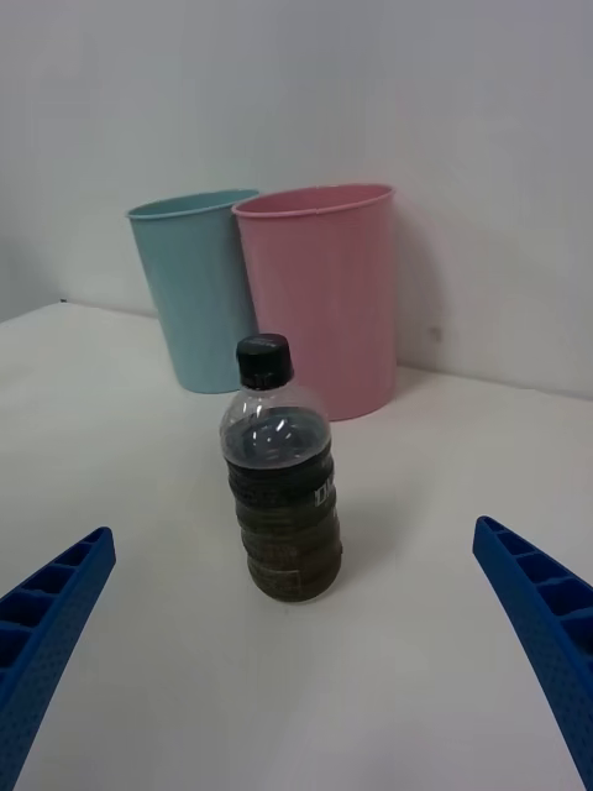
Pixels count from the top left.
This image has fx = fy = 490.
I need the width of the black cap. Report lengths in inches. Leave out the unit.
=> 1.1
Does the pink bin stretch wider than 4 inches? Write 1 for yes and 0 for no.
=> 1
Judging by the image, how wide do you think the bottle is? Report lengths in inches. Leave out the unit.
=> 2.5
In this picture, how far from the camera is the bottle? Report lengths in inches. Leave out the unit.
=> 10.9
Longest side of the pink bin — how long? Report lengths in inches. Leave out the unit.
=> 9.2
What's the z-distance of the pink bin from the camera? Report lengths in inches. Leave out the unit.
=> 17.9
